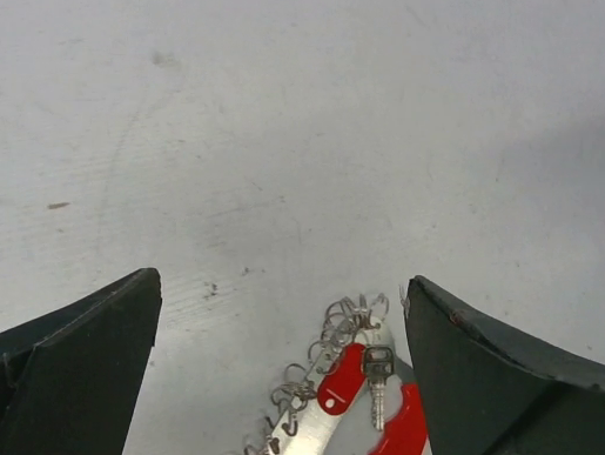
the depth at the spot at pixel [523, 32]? 418 millimeters
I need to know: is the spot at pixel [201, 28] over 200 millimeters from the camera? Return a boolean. True
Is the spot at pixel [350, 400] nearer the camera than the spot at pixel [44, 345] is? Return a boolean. False
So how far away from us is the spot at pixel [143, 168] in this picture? 309 millimeters
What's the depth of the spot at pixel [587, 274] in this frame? 362 millimeters
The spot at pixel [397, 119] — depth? 363 millimeters
